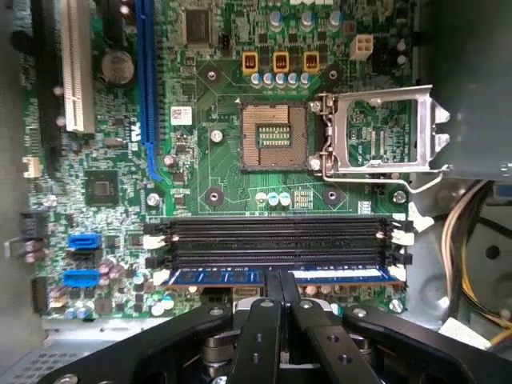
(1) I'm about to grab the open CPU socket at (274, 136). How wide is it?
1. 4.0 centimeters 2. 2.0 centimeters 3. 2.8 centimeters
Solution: 1
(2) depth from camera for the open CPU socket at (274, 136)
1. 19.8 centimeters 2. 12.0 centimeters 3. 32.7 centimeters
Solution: 1
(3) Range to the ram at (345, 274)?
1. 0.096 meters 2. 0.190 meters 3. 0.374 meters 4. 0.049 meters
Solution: 2
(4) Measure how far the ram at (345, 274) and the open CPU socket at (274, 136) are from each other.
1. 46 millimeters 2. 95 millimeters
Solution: 2
